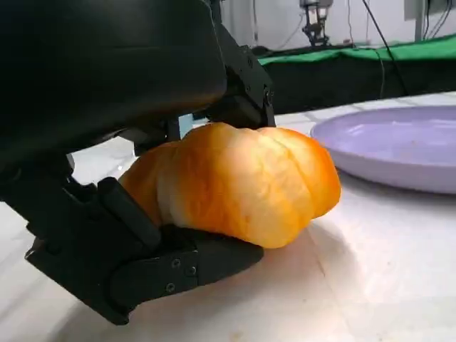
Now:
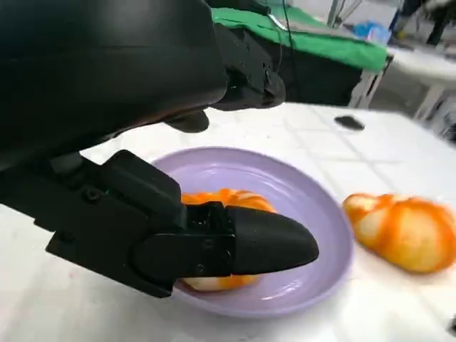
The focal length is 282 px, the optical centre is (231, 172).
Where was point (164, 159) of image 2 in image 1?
[326, 120]
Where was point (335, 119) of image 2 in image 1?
out of view
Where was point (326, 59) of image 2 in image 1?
[435, 60]
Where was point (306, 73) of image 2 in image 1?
[414, 80]
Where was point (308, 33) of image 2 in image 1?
[407, 44]
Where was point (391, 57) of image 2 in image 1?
out of view
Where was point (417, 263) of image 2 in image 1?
out of view
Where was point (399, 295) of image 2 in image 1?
out of view
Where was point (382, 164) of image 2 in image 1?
out of view
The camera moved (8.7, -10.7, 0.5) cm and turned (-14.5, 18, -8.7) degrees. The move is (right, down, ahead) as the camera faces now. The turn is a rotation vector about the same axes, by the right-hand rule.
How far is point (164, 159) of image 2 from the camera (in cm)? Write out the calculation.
In image 1: (326, 120)
Lens distortion: small
Corrected for the turn = (326, 120) rotated by (14.5, -18, 8.7) degrees = (250, 55)
Parallax in y = 55 - 159 = -104 px
Pixels from centre = 55 - 172 = -117 px
Depth = (focal length · move down - pixels from centre · move ahead) / parallax = (282 · (-10.7) - (-117) · 0.5) / (-104) = (-3017.4 - (-58.5)) / (-104) = -2958.9 / (-104) = 28.5 cm
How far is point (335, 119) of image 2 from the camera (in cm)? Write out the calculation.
In image 1: out of view, so can't triangulate
Depth ≈ 54.1 cm
